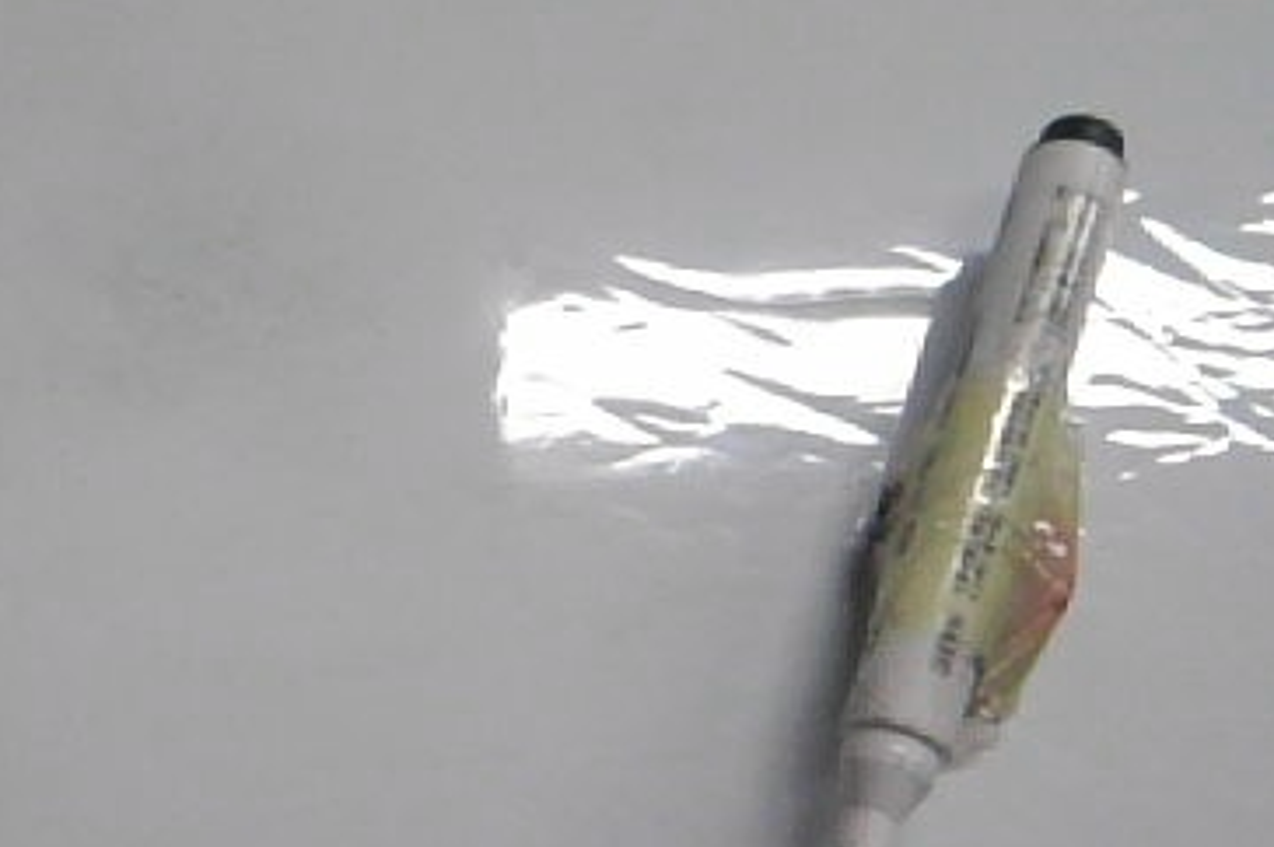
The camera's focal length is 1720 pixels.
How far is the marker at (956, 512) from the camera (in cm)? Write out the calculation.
True size ≈ 2.7 cm
Edge pixels: (885, 500), (1075, 532)
Size in pixels = √((1075 - 885)² + (532 - 500)²) = 193 px
Depth = focal length · true size / size in pixels = 1720 · 2.7 / 193 = 24.1 cm
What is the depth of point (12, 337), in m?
0.275
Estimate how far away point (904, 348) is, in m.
0.278
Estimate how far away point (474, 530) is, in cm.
26.7
